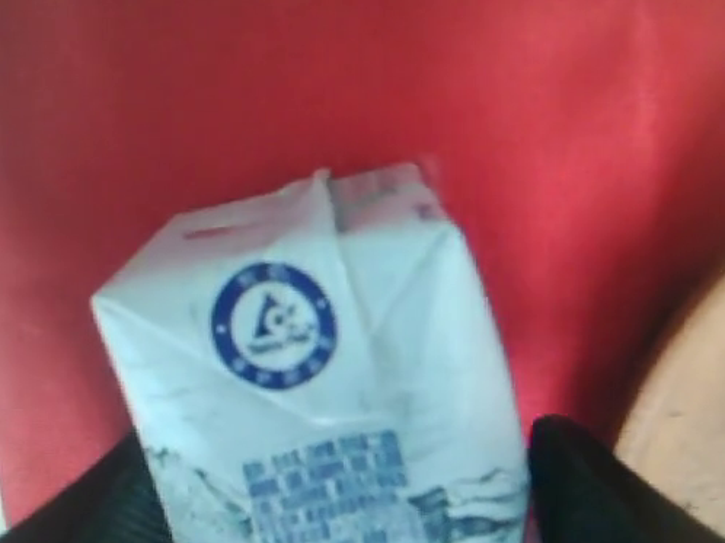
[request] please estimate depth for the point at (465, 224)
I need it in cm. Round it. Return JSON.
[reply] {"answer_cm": 12}
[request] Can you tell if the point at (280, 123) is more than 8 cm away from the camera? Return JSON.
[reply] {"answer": true}
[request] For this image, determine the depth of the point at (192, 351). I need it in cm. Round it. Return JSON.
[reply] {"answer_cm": 8}
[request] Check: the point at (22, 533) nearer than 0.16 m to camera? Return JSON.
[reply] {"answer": true}
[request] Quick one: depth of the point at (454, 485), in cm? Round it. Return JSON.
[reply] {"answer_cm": 8}
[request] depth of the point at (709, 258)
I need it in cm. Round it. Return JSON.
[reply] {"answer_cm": 13}
